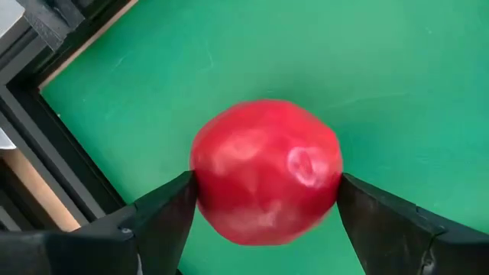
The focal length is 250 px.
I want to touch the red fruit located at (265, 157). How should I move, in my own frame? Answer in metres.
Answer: 0.003 metres to the left; 0.018 metres up; 0.014 metres back.
